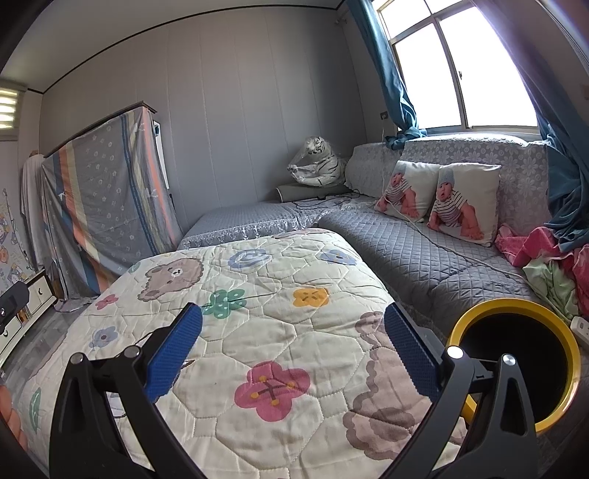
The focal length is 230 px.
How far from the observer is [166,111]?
183.6 cm

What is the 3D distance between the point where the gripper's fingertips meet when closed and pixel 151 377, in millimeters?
90

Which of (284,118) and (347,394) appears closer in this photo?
(347,394)

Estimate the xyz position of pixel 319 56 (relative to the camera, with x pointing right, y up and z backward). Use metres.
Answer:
(0.292, 2.140, -1.996)

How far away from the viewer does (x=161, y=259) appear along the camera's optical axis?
2.202 ft

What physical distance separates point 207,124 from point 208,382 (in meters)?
2.377

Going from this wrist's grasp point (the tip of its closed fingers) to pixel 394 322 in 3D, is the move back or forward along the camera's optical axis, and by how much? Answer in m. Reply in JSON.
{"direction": "back", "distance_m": 0.035}

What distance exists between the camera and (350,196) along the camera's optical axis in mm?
1961

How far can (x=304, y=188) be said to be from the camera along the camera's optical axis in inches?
83.25

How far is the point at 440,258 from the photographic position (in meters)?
0.658

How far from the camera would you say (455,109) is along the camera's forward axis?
121.8 centimetres

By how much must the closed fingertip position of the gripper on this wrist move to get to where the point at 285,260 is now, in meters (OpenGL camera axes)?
(-0.023, -0.012, -0.391)

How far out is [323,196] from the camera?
2.017 m

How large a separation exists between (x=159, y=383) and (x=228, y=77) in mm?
2634

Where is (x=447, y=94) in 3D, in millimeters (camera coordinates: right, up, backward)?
(1239, 1171, -1224)

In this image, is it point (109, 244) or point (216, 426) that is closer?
point (216, 426)

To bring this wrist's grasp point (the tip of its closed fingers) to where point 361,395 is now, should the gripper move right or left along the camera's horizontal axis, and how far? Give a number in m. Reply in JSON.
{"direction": "right", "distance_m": 0.064}

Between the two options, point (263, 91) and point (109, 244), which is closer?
point (109, 244)

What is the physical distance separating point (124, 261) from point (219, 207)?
114.3 centimetres

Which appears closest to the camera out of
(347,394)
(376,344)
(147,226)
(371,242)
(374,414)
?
(374,414)

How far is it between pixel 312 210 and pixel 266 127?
1.182 metres

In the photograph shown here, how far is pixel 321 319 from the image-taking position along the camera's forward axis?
0.305 meters

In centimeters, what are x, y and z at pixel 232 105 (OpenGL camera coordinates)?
(-64.6, 139.2, -200.2)

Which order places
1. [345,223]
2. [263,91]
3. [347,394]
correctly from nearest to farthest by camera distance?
[347,394] → [345,223] → [263,91]

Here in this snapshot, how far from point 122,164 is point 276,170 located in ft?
5.086

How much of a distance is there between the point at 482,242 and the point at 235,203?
7.130 feet

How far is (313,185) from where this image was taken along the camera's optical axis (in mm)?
2132
